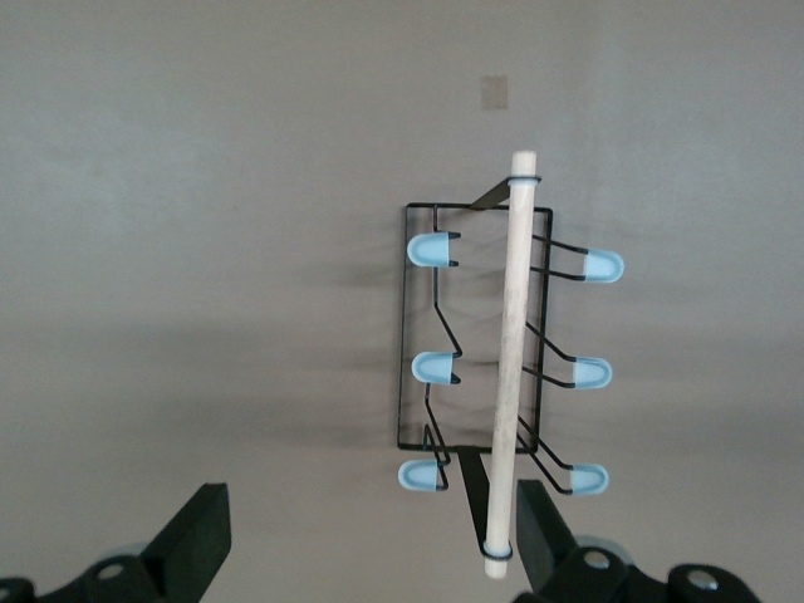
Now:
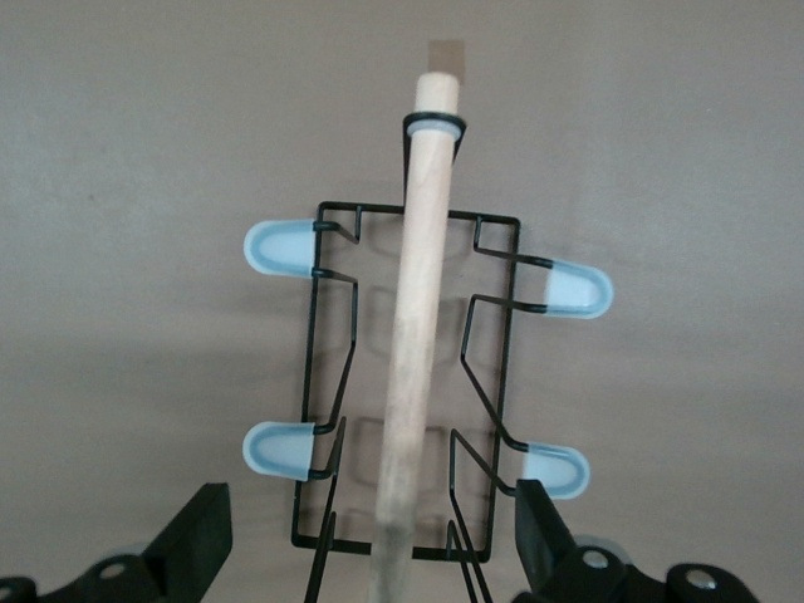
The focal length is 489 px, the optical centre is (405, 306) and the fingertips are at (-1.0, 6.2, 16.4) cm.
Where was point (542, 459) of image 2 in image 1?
[584, 365]
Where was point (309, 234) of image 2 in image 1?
[446, 242]
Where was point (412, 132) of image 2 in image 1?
[511, 184]
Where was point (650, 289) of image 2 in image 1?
[647, 254]
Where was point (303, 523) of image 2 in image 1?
[403, 434]
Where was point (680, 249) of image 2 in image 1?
[669, 224]
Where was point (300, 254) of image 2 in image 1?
[441, 254]
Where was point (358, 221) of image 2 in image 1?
[435, 215]
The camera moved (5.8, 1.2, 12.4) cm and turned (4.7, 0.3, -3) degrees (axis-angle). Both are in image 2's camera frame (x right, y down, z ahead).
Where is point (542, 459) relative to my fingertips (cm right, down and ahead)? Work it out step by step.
In image 1: (584, 365)
Lens distortion: small
With the camera's turn undone = (584, 365) rotated by (-4.7, -0.3, 3) degrees = (579, 415)
Parallax in y = 415 − 459 = -44 px
Pixels from centre = 415 − 306 = 109 px
Depth = (focal length × move down − pixels from centre × move ahead) / parallax = (489 × 1.2 − 109 × 12.4) / (-44) = (586.8 − 1351.6) / (-44) = -764.8 / (-44) = 17.4 cm
Right of the camera = (x − centre x) × depth / focal length = (542 − 405) × 17.4 / 489 = 4.9 cm
Down from the camera = (y − centre y) × depth / focal length = (459 − 306) × 17.4 / 489 = 5.4 cm
Offset = (right, down, depth) − fingertips = (4.9, 5.4, 17.4) − (-1.0, 6.2, 16.4) = (5.9, -0.8, 1.0) cm
Between the fingers? no
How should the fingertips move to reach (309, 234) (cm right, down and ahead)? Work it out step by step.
In image 1: (446, 242)
Lens distortion: small
With the camera's turn undone = (446, 242) rotated by (-4.7, -0.3, 3) degrees = (445, 285)
Parallax in x = 445 − 309 = 136 px
Pixels from centre = 445 − 405 = 40 px
Depth = (focal length × move right − pixels from centre × move ahead) / parallax = (489 × 5.8 − 40 × 12.4) / 136 = (2836.2 − 496) / 136 = 2340.2 / 136 = 17.2 cm
Right of the camera = (x − centre x) × depth / focal length = (309 − 405) × 17.2 / 489 = -3.4 cm
Down from the camera = (y − centre y) × depth / focal length = (234 − 306) × 17.2 / 489 = -2.5 cm
Offset = (right, down, depth) − fingertips = (-3.4, -2.5, 17.2) − (-1.0, 6.2, 16.4) = (-2.4, -8.7, 0.8) cm
Between the fingers? no
